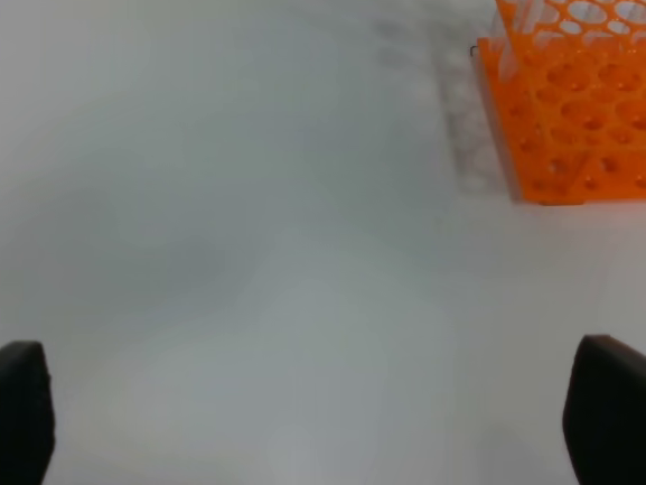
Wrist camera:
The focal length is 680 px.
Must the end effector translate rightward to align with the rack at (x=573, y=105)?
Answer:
yes
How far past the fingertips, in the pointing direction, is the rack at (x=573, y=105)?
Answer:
approx. 37.0 cm
